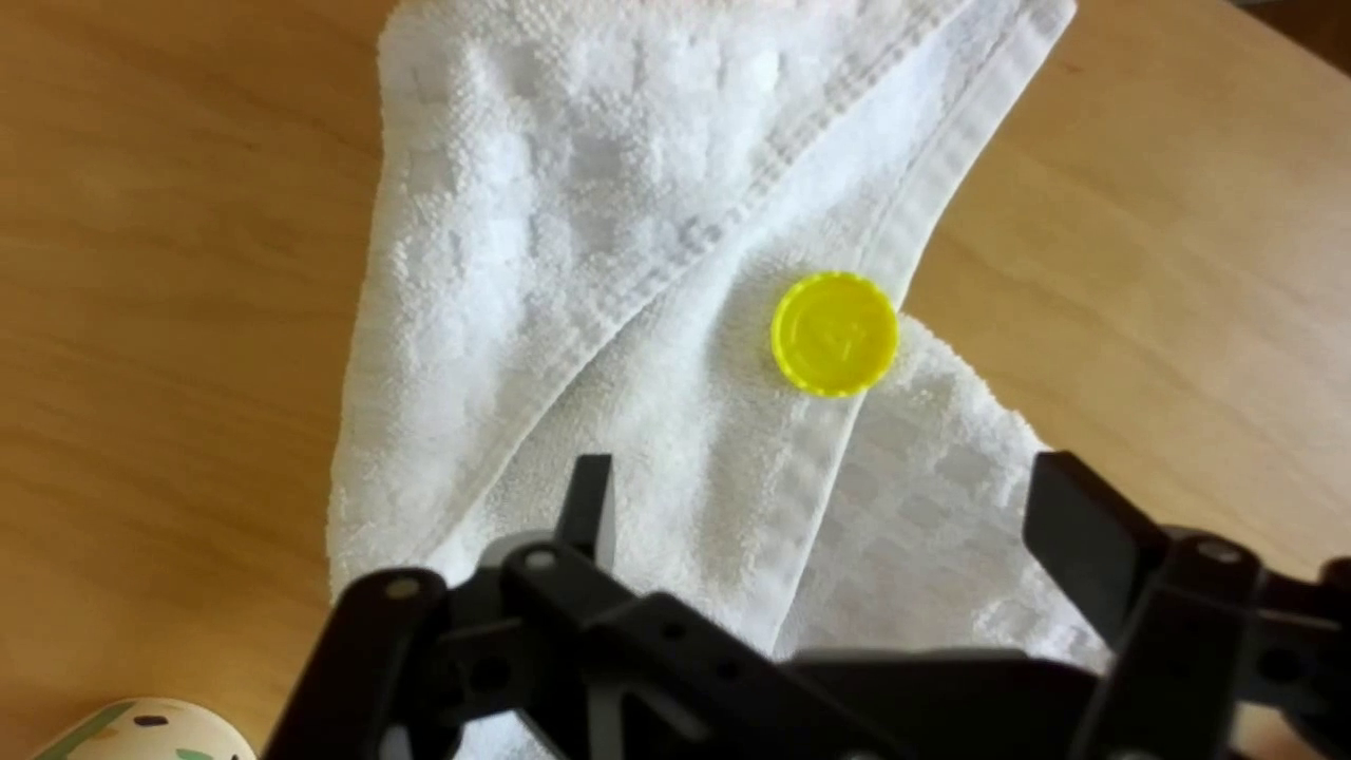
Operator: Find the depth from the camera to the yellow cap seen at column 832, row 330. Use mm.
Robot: 189mm
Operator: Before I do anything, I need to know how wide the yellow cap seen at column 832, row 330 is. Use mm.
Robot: 31mm
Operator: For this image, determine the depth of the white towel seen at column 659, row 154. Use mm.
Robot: 157mm
